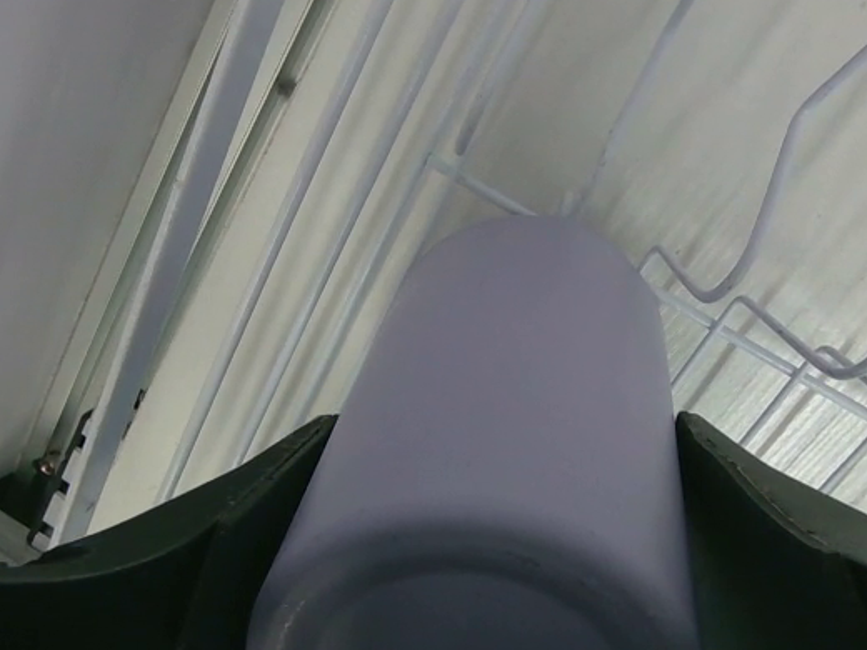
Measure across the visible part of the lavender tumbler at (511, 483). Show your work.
Real span ≈ 5.9 cm
Edge pixels: (312, 483), (677, 483)
Span in pixels = 677 − 312 = 365 px
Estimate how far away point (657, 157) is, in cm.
20.7
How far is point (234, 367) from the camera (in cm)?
25.7
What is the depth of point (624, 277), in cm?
17.4
